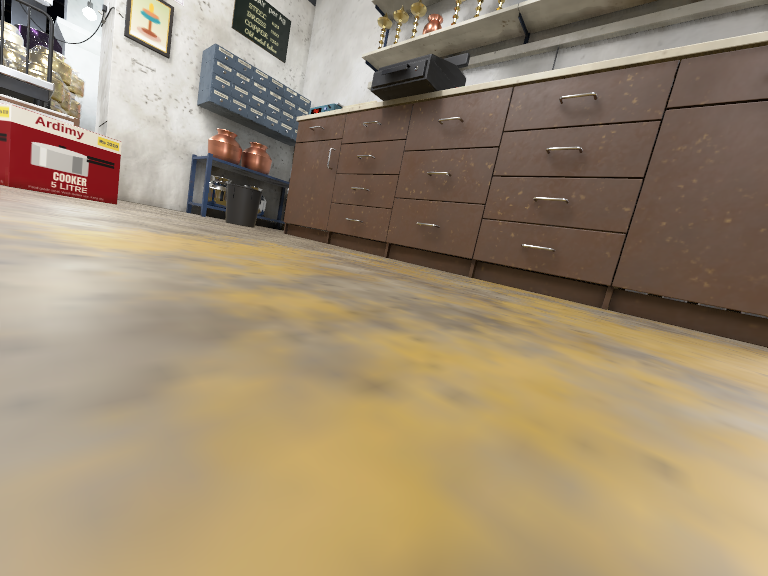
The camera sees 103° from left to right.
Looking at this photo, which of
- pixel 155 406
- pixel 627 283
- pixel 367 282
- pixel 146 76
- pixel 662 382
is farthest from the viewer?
pixel 146 76

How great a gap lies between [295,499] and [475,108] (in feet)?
5.316

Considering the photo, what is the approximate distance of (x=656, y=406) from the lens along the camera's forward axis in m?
0.199

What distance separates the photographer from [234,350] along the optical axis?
0.510ft

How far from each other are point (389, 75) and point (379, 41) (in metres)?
1.173

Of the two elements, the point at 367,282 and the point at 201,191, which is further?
the point at 201,191

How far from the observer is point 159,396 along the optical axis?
0.107 m

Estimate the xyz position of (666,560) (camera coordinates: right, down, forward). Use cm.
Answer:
(7.6, 7.3, 8.2)

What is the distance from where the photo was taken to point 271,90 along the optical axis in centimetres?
275.8

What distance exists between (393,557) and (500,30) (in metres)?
2.490

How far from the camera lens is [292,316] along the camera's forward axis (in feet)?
0.769

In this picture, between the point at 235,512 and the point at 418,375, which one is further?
the point at 418,375

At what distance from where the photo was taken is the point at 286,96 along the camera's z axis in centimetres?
285.7

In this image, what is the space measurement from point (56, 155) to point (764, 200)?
2465mm

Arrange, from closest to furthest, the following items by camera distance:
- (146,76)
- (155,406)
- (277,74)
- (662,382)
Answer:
(155,406)
(662,382)
(146,76)
(277,74)

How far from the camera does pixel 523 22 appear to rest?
1734mm

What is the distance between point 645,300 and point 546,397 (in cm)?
116.0

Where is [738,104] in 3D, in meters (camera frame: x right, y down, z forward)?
(1.019, -0.527, 0.879)

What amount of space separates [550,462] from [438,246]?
4.621 ft

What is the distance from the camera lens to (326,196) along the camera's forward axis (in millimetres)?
2016

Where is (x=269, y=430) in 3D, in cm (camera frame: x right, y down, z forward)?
(-3.8, 4.7, 10.1)

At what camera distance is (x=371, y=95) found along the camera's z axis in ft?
8.573

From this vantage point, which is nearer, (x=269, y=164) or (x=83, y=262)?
(x=83, y=262)
